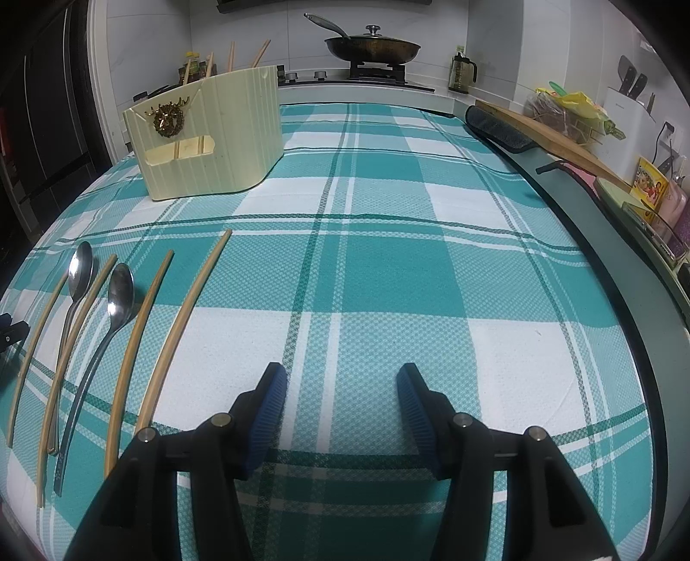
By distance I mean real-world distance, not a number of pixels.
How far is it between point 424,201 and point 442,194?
29 mm

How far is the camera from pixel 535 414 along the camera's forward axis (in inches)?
4.03

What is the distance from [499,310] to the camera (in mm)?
146

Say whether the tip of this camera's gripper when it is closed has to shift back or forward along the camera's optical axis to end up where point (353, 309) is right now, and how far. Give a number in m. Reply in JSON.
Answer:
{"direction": "forward", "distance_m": 0.019}

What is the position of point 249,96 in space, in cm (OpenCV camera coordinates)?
(-8.3, -18.5, 18.0)

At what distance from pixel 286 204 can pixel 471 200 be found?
18.1 cm

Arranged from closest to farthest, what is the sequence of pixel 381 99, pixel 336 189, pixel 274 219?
pixel 274 219, pixel 336 189, pixel 381 99

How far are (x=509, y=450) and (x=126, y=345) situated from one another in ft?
0.67

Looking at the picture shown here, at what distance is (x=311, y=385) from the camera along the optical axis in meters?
0.12

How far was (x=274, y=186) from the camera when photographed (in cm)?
24.5

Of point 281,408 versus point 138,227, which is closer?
point 281,408

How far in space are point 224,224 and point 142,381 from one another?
142mm

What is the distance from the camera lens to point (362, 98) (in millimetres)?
523

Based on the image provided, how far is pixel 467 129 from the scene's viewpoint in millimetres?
447

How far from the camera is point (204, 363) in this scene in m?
0.13

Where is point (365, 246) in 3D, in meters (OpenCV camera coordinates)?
(0.017, -0.036, 0.182)

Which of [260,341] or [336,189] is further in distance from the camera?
[336,189]

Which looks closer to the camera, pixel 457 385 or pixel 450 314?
pixel 457 385

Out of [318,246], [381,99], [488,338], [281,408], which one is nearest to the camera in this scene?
[281,408]

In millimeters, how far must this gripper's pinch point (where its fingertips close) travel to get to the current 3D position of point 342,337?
18

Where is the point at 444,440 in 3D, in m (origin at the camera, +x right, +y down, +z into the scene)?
(0.032, 0.044, 0.069)

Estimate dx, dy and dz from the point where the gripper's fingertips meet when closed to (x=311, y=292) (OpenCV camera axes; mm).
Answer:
(-18, -40, 27)

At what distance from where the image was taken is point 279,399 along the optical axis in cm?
10.6

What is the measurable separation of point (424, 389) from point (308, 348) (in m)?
0.06

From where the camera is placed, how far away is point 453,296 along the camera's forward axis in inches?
6.04

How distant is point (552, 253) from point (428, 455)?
22.2cm

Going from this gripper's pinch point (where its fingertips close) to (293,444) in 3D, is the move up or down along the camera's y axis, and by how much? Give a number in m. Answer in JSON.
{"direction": "down", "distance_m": 0.027}
